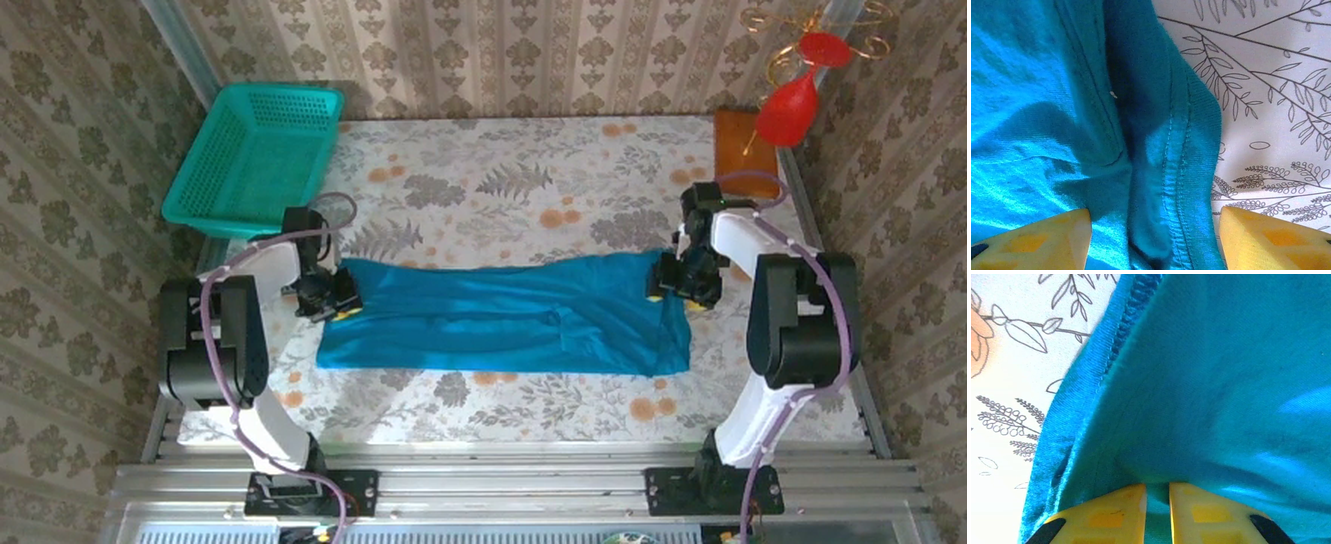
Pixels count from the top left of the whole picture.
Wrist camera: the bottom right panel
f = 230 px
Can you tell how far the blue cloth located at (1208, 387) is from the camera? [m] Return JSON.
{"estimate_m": 0.081}
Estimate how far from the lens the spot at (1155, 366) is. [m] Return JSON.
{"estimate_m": 0.074}
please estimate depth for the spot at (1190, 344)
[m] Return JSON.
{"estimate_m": 0.074}
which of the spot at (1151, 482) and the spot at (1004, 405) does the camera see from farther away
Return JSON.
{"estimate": "spot at (1151, 482)"}
